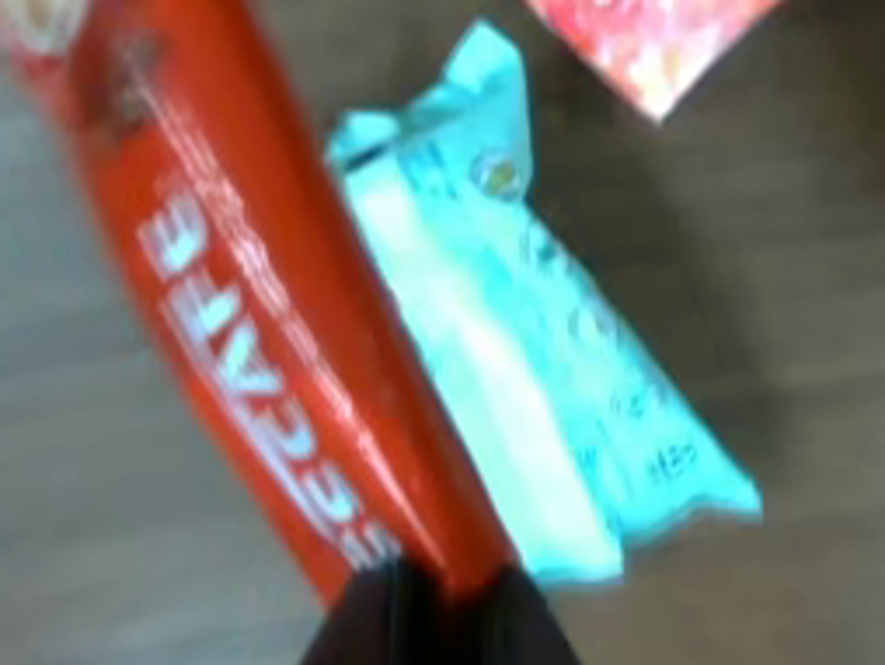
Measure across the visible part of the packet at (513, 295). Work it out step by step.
Actual span ≈ 11.3 cm
Edges: (410, 105), (646, 539)
Apparent span = √((646 - 410)² + (539 - 105)²) = 494 px
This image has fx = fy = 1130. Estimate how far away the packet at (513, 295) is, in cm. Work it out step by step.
Depth = focal length · actual span / apparent span = 1130 · 11.3 / 494 = 25.8 cm
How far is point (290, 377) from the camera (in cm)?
8.5
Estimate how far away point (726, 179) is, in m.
0.27
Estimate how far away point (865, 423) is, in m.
0.28
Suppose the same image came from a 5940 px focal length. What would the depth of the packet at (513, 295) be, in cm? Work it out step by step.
Depth = focal length · actual span / apparent span = 5940 · 11.3 / 494 = 135.9 cm
